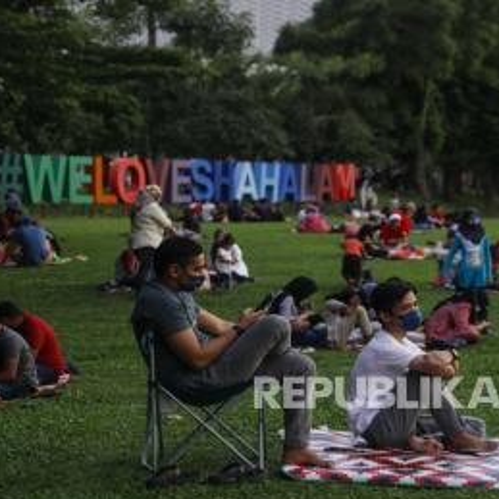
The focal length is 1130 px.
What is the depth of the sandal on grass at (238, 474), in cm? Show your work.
Endpoints: (208, 478), (262, 471)
Actual size: about 29.9 cm
Size in pixels = sqrt((262 - 208)^2 + (478 - 471)^2) = 54 px
Depth = focal length * actual size / size in pixels = 1130 * 29.9 / 54 = 625.7 cm
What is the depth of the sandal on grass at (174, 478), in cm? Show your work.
Endpoints: (145, 483), (198, 472)
Actual size: about 29.3 cm
Size in pixels = sqrt((198 - 145)^2 + (483 - 472)^2) = 54 px
Depth = focal length * actual size / size in pixels = 1130 * 29.3 / 54 = 613.1 cm
